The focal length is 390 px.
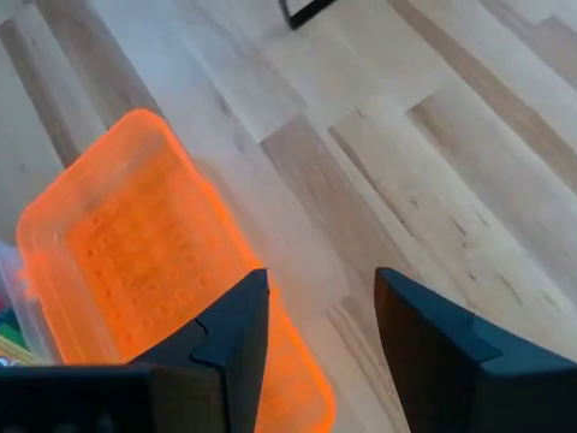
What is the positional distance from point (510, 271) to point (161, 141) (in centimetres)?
24.7

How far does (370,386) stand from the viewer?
0.736 feet

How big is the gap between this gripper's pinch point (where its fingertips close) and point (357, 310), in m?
0.14

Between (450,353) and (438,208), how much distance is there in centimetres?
18.6

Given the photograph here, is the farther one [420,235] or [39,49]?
[39,49]

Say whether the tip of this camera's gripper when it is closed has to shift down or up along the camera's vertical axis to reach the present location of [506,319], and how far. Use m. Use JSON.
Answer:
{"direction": "down", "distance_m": 0.039}

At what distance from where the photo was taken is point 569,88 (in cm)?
23.9

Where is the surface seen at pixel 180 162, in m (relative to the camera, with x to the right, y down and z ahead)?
(-0.077, -0.039, 0.282)

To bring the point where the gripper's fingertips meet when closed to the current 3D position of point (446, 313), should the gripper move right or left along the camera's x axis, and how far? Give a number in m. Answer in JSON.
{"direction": "right", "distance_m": 0.020}

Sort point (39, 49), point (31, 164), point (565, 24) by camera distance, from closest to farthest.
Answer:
point (565, 24) → point (31, 164) → point (39, 49)

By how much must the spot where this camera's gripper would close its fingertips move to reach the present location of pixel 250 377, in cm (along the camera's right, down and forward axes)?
(-1.9, 1.3, -3.1)

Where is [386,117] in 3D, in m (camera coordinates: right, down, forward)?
(0.065, -0.066, 0.259)

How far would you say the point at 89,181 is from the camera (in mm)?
293

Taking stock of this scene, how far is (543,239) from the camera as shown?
0.22m

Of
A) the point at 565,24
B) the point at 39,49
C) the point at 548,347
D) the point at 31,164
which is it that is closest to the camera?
the point at 548,347

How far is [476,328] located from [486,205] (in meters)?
0.19

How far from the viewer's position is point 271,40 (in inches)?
11.40

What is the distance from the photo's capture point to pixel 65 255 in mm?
283

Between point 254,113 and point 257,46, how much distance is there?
0.181 feet

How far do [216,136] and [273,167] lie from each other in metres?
0.05

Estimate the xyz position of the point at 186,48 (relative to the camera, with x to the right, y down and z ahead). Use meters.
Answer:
(-0.079, -0.131, 0.303)

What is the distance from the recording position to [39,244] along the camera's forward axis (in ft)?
0.93

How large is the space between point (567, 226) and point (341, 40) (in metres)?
0.19

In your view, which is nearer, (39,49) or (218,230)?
(218,230)

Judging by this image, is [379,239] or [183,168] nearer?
[379,239]

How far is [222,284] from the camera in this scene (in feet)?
0.84

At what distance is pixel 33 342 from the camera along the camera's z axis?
0.766 ft
